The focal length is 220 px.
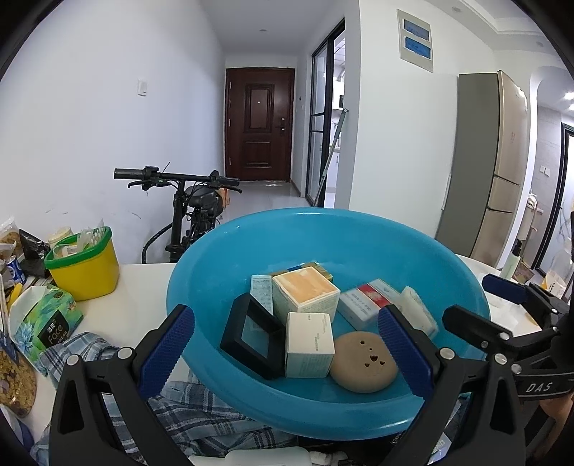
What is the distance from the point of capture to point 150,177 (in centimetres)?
57.6

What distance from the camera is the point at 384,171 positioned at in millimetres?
1380

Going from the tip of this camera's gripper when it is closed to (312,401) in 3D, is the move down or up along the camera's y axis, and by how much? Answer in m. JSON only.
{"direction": "down", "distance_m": 0.051}

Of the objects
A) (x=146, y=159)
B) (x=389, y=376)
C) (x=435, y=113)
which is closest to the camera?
(x=389, y=376)

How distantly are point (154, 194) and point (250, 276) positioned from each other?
117.9cm

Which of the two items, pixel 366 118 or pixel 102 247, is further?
pixel 366 118

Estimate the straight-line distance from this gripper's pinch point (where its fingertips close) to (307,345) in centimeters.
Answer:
7.9

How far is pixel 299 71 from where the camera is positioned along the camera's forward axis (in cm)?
284.6

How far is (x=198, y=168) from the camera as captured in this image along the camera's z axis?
6.971 ft

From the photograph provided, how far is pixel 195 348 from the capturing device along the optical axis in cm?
12.2

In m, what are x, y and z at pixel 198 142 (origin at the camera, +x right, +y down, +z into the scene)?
(-0.917, -1.045, 2.007)

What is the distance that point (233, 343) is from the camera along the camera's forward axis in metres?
0.171

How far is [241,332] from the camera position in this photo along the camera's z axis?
18.8 centimetres

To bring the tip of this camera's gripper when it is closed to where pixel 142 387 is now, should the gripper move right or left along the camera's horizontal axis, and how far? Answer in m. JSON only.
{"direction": "left", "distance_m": 0.049}

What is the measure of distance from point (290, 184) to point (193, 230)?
3.051m

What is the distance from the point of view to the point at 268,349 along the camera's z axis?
0.681 feet

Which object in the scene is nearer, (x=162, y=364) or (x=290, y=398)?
(x=162, y=364)

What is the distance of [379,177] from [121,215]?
1.569m

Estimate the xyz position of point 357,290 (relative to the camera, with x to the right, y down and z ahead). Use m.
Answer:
(0.099, 0.068, 0.292)

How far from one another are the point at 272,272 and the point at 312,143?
2.870m

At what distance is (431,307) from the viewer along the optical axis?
233 millimetres

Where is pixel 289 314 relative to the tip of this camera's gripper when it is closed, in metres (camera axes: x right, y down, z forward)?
(0.003, 0.038, 0.083)

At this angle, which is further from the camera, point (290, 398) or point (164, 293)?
point (164, 293)

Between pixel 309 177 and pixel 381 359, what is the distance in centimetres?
308.3

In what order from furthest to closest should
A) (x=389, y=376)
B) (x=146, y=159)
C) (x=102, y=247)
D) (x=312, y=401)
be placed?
(x=146, y=159)
(x=102, y=247)
(x=389, y=376)
(x=312, y=401)

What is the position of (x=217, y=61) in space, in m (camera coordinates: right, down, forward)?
(-0.969, -2.565, 2.224)

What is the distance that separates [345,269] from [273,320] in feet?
0.554
